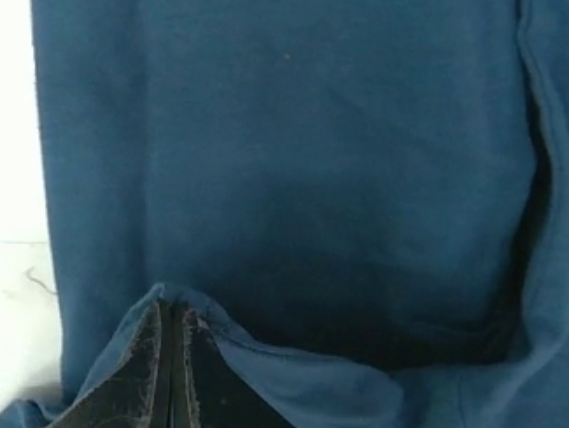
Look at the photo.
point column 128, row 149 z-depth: 0.174 m
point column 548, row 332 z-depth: 0.204 m
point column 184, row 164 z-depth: 0.177 m
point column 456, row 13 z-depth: 0.171 m
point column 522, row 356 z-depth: 0.207 m
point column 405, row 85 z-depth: 0.177 m
